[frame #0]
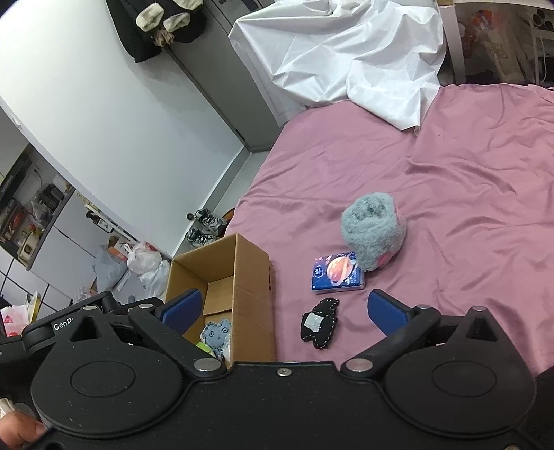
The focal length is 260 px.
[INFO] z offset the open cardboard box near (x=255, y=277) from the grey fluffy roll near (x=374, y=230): 6.8 centimeters
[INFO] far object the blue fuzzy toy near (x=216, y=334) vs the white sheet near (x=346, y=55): the white sheet
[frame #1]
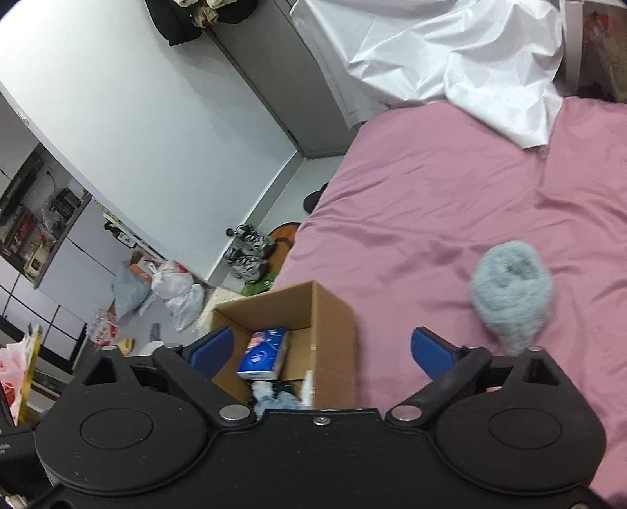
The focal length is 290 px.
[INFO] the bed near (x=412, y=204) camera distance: 38.3 centimeters
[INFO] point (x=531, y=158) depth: 30.9 centimeters
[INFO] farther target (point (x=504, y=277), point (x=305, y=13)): point (x=305, y=13)
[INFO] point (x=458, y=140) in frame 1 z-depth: 40.1 centimeters
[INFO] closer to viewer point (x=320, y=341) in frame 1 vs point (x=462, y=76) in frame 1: point (x=320, y=341) in frame 1
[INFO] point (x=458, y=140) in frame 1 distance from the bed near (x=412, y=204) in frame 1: 14.7 centimeters
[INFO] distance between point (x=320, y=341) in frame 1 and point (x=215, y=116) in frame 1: 129.0 centimeters
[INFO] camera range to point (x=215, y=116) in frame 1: 118.9 centimeters
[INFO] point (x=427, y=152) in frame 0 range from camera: 35.7 centimeters
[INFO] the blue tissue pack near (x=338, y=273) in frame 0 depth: 31.6 centimeters
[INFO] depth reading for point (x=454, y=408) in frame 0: 3.5 centimeters
